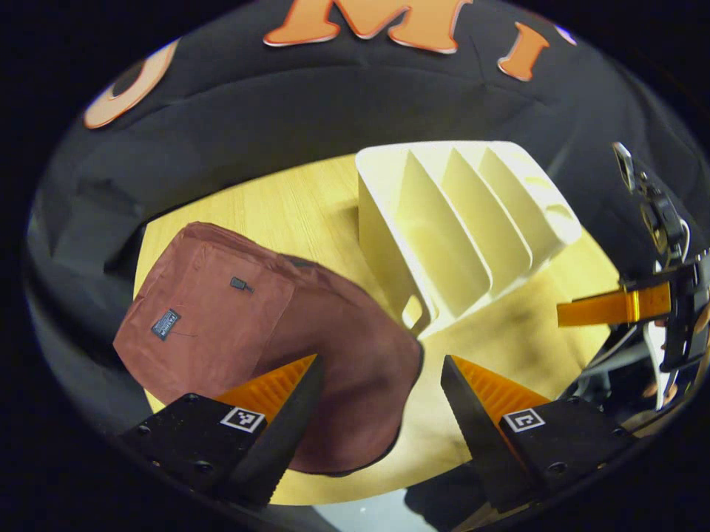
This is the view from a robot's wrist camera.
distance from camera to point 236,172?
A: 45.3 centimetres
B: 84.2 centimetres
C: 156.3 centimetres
A
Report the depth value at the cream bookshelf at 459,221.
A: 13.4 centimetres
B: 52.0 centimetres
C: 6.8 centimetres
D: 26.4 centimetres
D
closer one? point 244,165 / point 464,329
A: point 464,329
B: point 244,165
A
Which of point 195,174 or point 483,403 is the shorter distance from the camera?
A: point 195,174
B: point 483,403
B
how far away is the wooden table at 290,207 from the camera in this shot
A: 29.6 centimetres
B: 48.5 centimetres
B
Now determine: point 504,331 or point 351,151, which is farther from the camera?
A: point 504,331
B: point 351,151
B
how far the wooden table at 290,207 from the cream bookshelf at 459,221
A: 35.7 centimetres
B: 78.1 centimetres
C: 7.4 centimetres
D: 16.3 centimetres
A
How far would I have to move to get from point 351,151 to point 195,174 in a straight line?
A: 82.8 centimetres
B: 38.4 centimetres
B
